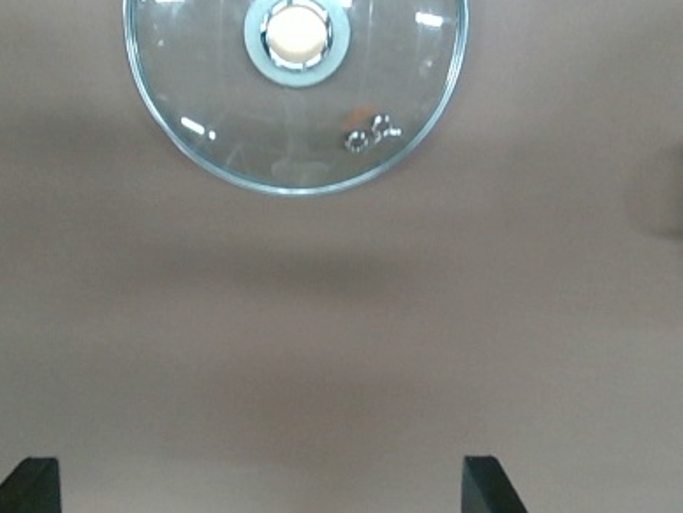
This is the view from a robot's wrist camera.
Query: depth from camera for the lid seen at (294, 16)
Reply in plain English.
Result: About 431 mm.
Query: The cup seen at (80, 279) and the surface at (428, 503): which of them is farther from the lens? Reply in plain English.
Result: I can't see the cup here.
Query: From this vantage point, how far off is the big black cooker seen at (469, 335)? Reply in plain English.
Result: I can't see the big black cooker here.
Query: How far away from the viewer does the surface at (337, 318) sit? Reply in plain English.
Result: Around 549 mm.
